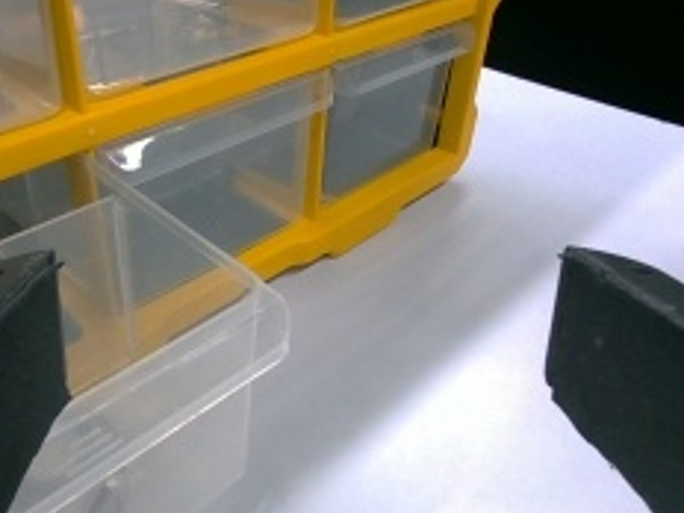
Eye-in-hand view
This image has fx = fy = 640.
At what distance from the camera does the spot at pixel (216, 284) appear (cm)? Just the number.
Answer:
17.4
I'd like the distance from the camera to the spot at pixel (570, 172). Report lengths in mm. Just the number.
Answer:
445
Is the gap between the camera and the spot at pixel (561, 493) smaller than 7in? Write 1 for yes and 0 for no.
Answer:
0
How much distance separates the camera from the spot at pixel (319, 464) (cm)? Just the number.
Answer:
24.0
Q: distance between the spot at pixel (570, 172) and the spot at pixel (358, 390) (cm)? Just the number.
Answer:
25.1
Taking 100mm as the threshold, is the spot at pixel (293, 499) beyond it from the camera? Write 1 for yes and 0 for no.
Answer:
1
